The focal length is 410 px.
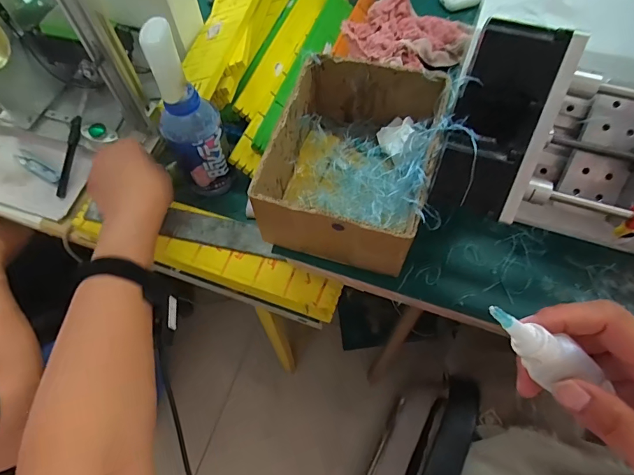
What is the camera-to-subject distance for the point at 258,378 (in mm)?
1106

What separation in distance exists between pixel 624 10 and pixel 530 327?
0.352 m

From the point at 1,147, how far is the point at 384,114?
587 millimetres

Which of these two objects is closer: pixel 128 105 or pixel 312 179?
pixel 312 179

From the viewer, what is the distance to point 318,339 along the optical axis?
1115mm

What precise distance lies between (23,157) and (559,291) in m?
0.745

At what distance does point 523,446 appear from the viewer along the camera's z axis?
0.456 meters

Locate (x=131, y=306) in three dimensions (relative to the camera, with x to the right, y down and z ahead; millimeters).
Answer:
(-164, 61, 360)

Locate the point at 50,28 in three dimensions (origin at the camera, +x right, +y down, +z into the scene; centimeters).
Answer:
(-36.9, -28.9, 56.2)

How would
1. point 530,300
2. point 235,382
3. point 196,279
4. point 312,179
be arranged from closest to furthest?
point 530,300
point 312,179
point 196,279
point 235,382

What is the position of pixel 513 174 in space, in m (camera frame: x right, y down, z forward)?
(0.146, -0.047, 0.303)

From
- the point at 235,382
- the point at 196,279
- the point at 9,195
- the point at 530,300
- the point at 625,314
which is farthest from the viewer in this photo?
the point at 235,382

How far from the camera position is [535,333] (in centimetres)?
23.0

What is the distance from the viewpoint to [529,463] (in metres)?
0.456

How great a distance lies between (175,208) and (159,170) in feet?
0.195

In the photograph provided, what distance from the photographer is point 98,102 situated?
25.25 inches

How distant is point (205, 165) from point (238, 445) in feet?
2.697

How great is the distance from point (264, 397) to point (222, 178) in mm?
730

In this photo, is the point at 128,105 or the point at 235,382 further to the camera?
the point at 235,382

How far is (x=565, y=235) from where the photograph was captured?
440 mm

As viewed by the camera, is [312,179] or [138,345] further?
[312,179]

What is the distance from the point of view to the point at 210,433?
110.6 cm

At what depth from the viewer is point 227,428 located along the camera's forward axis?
108.1cm
